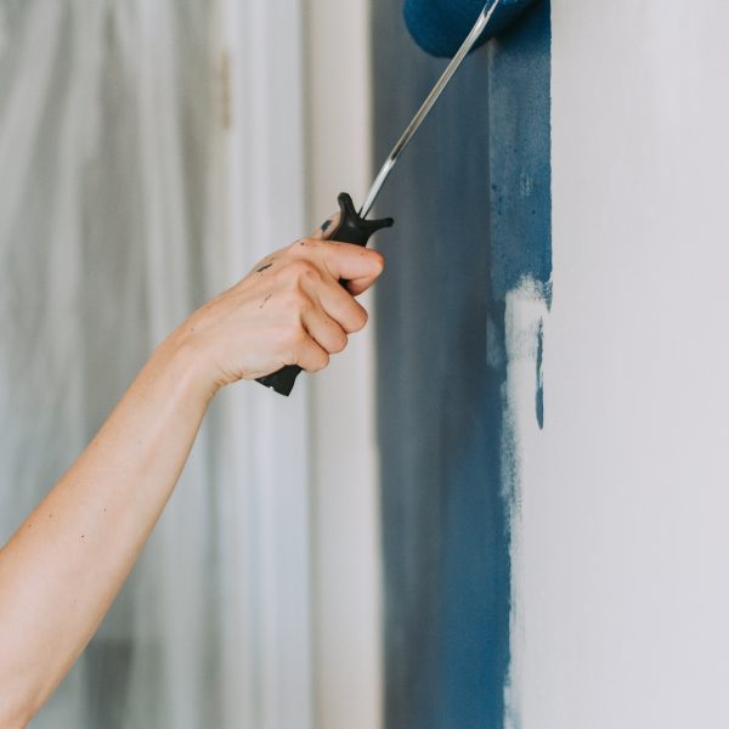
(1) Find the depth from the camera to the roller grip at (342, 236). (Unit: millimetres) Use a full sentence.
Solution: The estimated depth of the roller grip at (342, 236) from the camera is 839 mm.
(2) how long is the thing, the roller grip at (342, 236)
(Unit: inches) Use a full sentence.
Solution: Judging from the image, the roller grip at (342, 236) is about 4.9 in long.
